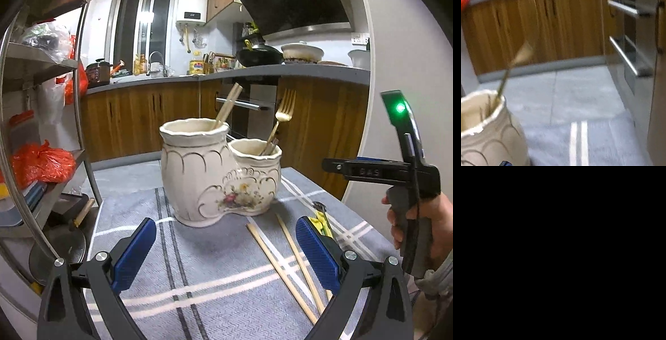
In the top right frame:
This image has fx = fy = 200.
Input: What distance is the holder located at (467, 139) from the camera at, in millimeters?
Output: 153
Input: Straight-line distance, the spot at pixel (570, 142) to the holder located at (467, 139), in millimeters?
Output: 140
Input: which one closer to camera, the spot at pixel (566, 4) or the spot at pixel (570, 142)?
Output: spot at pixel (570, 142)
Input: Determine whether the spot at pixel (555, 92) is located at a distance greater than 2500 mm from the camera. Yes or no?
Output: no
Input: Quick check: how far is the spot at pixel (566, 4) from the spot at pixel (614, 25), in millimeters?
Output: 527
